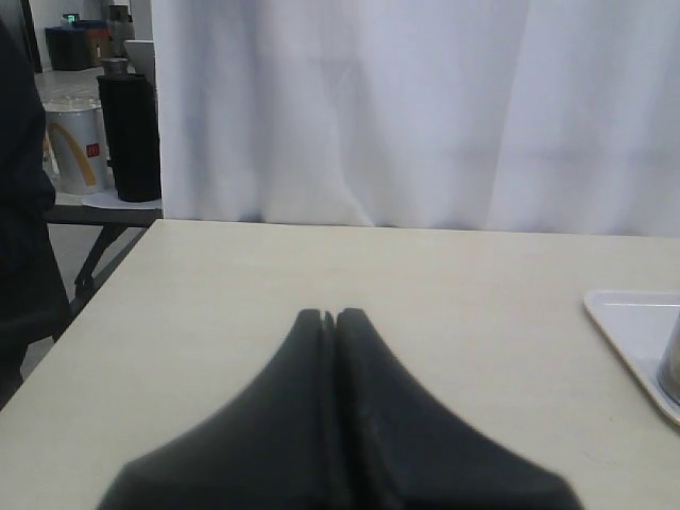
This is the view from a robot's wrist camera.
Estimate the camera's range to the point at (629, 401). Report lengths in metres. Digits only.

0.410

The point at (626, 397) is it farther from camera than the point at (375, 179)? Reply YES or NO.

NO.

I need the actual distance from the point at (290, 322) to the point at (190, 315), not the on-screen one. Report lengths in metres. Digits only.

0.095

What is the Euclidean distance between the point at (181, 73) and the point at (375, 179)? Report lengths in metres. Digits only.

0.256

